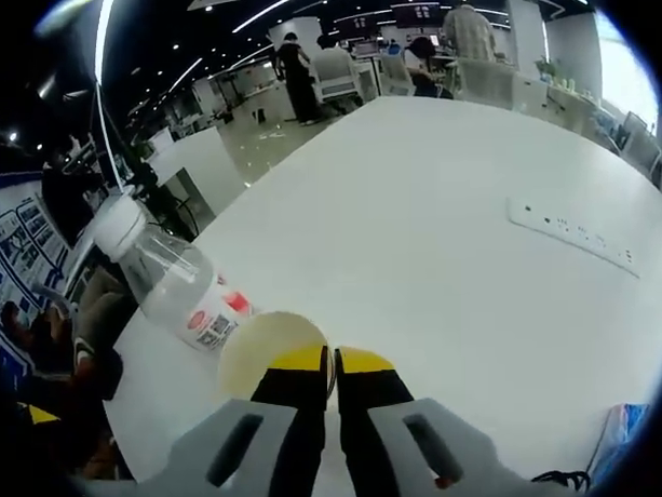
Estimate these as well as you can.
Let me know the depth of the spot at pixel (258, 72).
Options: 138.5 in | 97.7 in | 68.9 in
138.5 in
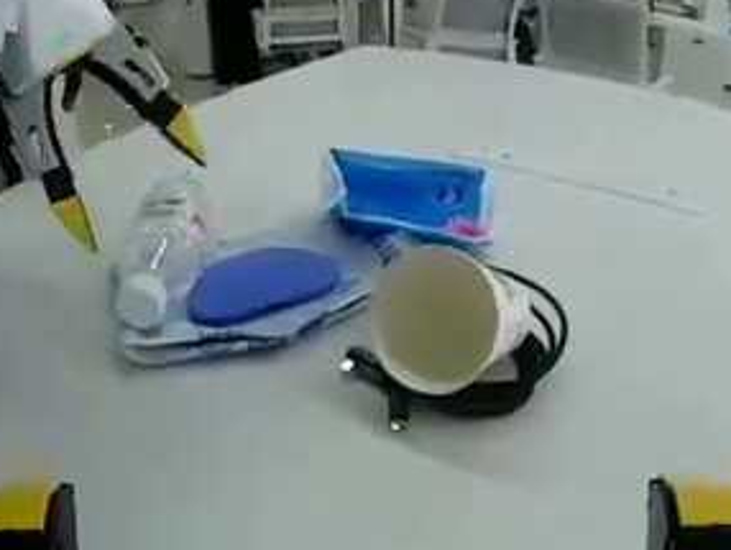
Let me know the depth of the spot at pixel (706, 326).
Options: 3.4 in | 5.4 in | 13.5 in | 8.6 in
13.5 in
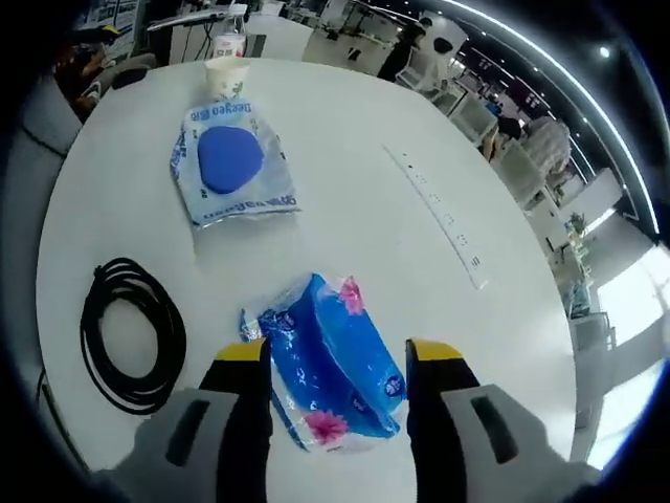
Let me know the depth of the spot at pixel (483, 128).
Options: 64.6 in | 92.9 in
64.6 in
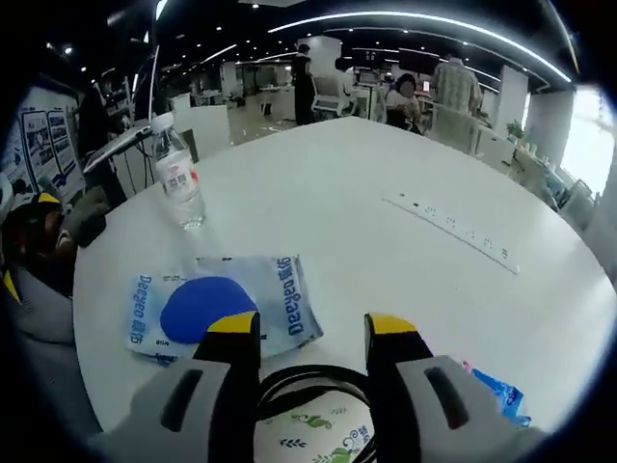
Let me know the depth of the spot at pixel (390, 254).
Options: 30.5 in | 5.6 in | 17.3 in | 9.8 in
9.8 in
